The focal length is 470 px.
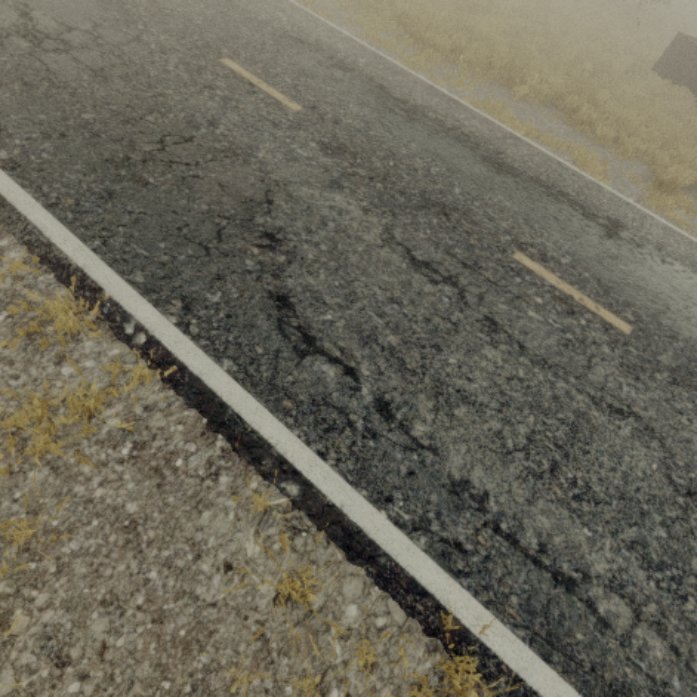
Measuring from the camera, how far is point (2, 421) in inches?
126

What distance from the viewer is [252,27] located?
7.51 metres

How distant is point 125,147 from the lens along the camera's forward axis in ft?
15.9

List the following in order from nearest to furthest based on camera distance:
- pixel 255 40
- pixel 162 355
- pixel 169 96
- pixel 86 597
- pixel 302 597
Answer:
pixel 86 597 → pixel 302 597 → pixel 162 355 → pixel 169 96 → pixel 255 40

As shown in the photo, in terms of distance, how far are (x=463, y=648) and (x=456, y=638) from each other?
68 mm

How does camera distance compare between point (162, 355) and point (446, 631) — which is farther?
point (162, 355)

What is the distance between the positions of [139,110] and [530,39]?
37.9 ft

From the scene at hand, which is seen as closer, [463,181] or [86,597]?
[86,597]

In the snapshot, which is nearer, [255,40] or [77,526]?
[77,526]

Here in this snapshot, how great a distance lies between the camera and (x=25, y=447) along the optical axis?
316 centimetres

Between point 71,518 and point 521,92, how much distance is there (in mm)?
10447

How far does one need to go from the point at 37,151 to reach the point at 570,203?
6.80m

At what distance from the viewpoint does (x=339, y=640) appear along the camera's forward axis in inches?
119

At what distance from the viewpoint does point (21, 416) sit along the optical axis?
3.14m

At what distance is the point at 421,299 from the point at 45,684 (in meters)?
3.76

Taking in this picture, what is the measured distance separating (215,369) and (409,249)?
2.50 metres

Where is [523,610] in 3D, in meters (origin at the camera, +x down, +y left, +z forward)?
(1.69, -1.14, 3.28)

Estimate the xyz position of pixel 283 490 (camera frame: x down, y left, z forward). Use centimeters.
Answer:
(97, 45, 340)

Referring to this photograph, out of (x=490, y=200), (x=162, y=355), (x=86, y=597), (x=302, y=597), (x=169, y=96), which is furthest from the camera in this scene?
(x=490, y=200)

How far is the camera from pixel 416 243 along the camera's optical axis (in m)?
5.16

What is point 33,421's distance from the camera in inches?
124

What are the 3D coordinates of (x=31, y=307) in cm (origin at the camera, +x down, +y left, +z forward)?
(-34, 248, 371)

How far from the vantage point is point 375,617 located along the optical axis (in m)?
3.14
